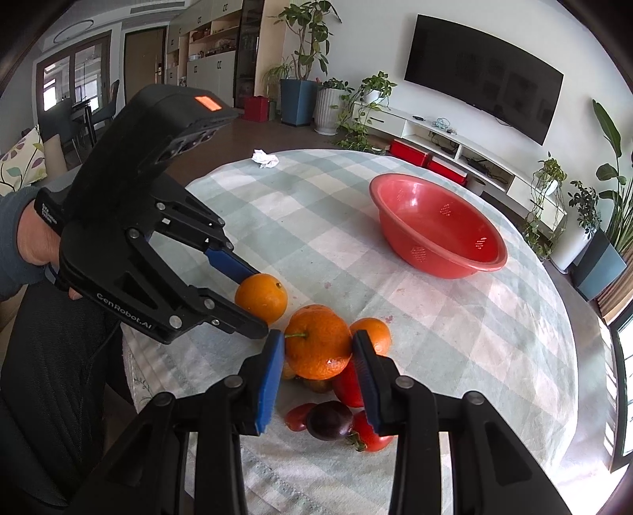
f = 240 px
- What's the camera's distance to the surface at 235,173 in cm?
- 36.5 cm
- Is the surface at 450,344 further away from the camera than the crumpled white scrap near 265,159?
- No
- Work out how far the surface at 206,159 is from the camera's viewpoint. Measure in cm.
- 160.5 cm
- how far away is the dark plum-like fruit near 329,420 from the camera in this shot
Measure in cm.
- 12.4 cm
- how far is the surface at 217,221 from the dark plum-like fruit near 329,420 in real life
Measure in cm.
- 16.0 cm
- For the stalk near 299,334 and the surface at 518,334, which is farther from the camera?
- The surface at 518,334
- please estimate depth for the surface at 370,167
Measure in cm.
- 46.0 cm
